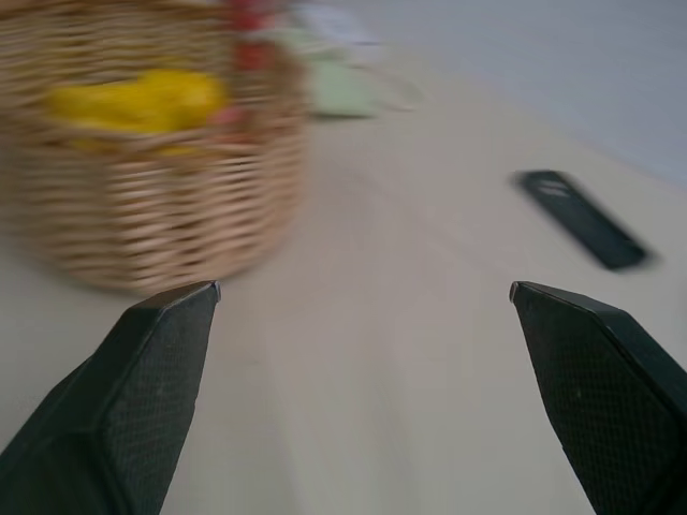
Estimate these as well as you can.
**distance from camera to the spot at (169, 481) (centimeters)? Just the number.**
7.2

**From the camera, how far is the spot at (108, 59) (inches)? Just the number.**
12.7

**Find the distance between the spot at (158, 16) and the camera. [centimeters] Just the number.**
32.5

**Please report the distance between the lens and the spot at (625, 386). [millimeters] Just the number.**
64

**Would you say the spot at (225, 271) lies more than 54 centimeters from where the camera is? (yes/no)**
No

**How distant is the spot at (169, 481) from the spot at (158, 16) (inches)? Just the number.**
14.0

